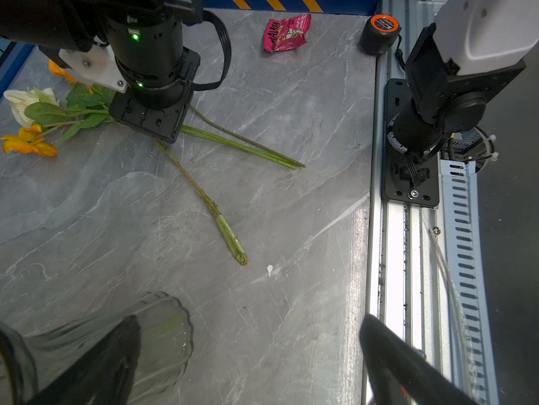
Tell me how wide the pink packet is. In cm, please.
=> That'd be about 7.9 cm.
